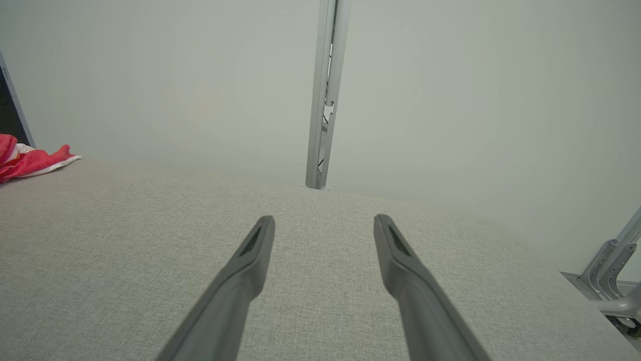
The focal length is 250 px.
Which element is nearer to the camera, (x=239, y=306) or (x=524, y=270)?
(x=239, y=306)

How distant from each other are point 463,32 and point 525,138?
0.330m

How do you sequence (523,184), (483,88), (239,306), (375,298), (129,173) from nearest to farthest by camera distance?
(239,306) < (375,298) < (129,173) < (483,88) < (523,184)

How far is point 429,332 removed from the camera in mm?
61

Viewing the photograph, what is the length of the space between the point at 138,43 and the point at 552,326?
1030 mm

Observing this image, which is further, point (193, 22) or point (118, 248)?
point (193, 22)

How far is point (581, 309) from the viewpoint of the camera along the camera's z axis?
28.7 centimetres

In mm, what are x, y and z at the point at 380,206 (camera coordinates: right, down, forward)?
(113, 11, 461)

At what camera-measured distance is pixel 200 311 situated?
63mm

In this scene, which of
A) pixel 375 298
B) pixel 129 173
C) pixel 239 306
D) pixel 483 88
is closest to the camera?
pixel 239 306

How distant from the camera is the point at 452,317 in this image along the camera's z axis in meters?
0.061

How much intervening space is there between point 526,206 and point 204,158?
101.9cm

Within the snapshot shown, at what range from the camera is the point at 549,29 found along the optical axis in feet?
1.793

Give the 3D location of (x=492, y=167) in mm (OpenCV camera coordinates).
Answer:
(499, -96, 705)

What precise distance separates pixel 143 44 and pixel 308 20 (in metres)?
0.462

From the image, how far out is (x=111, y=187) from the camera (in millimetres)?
388

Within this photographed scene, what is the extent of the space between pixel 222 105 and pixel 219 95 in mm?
28

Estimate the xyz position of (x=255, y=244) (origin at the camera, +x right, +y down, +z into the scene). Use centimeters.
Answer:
(-2.3, 1.6, 8.8)

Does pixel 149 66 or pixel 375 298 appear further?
pixel 149 66

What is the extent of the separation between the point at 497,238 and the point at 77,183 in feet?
2.321

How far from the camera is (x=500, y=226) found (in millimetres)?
466

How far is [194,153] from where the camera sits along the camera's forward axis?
785 millimetres

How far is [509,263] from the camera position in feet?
1.135
